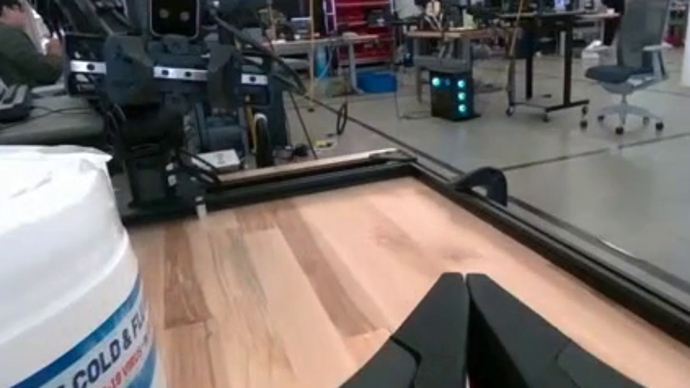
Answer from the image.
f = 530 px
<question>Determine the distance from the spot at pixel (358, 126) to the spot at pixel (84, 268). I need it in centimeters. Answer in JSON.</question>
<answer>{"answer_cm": 506}</answer>
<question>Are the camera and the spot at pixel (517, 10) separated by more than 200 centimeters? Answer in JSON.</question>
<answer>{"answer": true}</answer>
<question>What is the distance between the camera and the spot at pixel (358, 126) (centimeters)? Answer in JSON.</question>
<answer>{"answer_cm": 514}</answer>
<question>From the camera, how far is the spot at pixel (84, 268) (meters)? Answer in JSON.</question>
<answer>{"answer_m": 0.12}</answer>
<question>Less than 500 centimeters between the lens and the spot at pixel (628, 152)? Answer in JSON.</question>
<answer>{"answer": true}</answer>
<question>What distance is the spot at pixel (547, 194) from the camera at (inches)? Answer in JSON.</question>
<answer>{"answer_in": 127}</answer>
